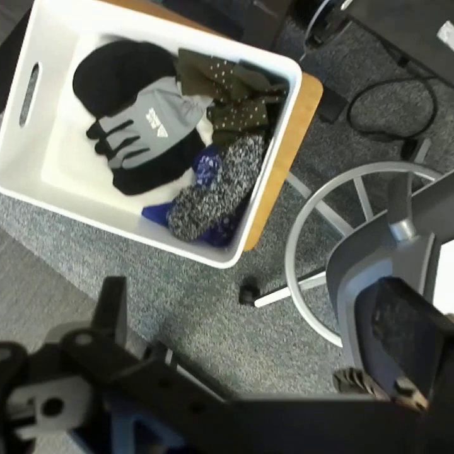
Would you mind estimating how wide the grey glove near column 135, row 134 is? Answer in centimeters. Roughly is fine. 10
Check the length of the grey glove near column 135, row 134. Answer in centimeters. Roughly is fine. 17
distance from camera to the grey glove near column 135, row 134? Answer in centimeters. Roughly is fine. 75
